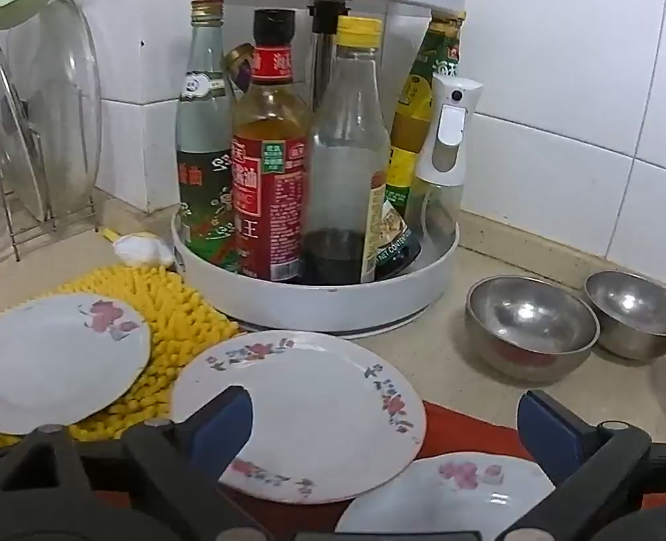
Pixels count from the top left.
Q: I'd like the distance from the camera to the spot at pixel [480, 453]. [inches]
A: 12.1
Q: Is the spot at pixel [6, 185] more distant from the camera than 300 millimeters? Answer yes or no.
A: yes
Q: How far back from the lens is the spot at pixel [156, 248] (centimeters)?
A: 46.8
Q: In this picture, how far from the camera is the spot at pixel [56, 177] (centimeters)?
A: 52.5
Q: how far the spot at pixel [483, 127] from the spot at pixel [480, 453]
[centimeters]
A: 37.9
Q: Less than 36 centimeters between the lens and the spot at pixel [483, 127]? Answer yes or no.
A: no
